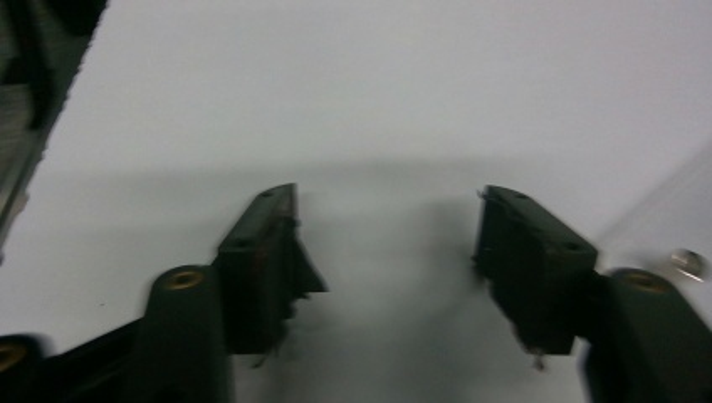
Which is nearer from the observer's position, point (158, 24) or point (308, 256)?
point (308, 256)

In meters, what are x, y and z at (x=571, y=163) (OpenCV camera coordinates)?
(0.074, -0.013, 0.125)

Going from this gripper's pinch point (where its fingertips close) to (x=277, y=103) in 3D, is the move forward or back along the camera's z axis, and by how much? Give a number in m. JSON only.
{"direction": "forward", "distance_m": 0.021}

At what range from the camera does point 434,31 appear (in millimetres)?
156

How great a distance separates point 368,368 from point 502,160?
3.17 inches

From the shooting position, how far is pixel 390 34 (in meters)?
0.154

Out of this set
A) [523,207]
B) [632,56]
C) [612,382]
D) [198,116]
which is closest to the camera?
[612,382]

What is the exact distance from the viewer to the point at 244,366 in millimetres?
90

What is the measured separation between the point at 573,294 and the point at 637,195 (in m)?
0.077

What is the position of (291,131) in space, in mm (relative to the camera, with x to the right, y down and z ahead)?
(-23, -25, 128)

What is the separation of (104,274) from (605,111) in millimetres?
177

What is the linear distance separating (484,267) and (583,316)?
0.106ft

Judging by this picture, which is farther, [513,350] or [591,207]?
[591,207]

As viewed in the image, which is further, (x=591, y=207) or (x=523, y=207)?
(x=591, y=207)

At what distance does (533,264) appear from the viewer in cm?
7.0

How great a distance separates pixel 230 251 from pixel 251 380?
0.144 feet

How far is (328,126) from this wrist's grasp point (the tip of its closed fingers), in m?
0.042

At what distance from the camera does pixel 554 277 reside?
66 millimetres

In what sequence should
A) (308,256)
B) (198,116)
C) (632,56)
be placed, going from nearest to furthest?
(308,256), (198,116), (632,56)

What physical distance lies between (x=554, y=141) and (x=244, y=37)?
12.8 cm

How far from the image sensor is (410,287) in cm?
10.3

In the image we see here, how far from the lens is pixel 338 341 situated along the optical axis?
9.5cm

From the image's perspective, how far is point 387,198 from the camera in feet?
0.382

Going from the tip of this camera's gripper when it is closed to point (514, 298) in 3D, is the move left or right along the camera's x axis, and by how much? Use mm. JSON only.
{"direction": "right", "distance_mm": 23}

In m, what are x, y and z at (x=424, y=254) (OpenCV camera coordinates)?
(0.020, 0.015, 0.108)

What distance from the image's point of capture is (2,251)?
0.106m

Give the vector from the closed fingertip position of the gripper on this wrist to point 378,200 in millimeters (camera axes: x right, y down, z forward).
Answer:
(-2, -8, 2)
